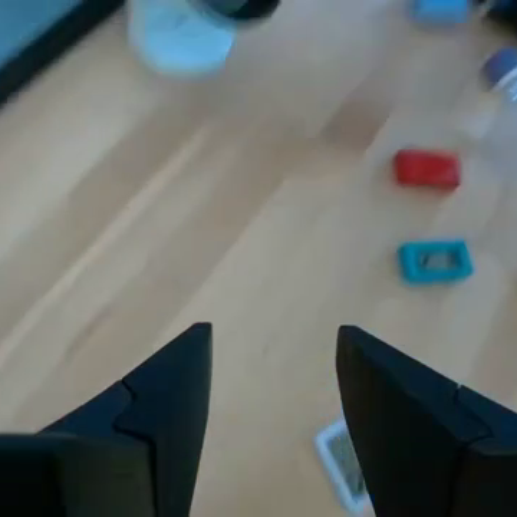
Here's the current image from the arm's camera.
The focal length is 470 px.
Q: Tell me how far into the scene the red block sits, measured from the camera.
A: 453 mm.
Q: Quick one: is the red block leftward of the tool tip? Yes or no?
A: No.
